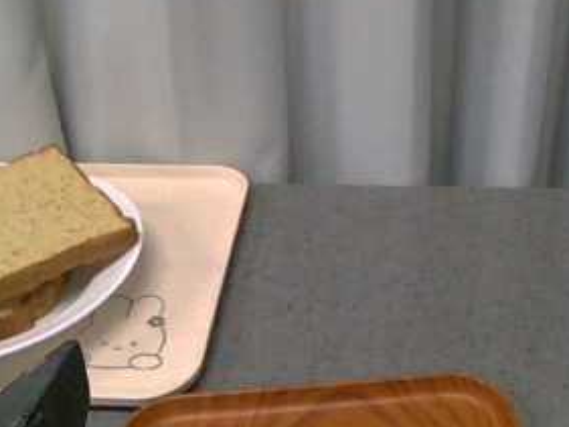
(1) Can you estimate how far pixel [217, 11] is from pixel [120, 253]?
Options: 405 mm | 204 mm | 52 mm | 103 mm
Solution: 204 mm
(2) Pixel [17, 171] or pixel [436, 391], which one's closer?
Options: pixel [17, 171] | pixel [436, 391]
Solution: pixel [436, 391]
(3) Say whether pixel [217, 11] is located less than 1000 mm from the camera that shot this.
Options: Yes | No
Solution: Yes
(4) Find the distance between pixel [298, 247] and the camera.
Options: 379 mm | 611 mm
Solution: 611 mm
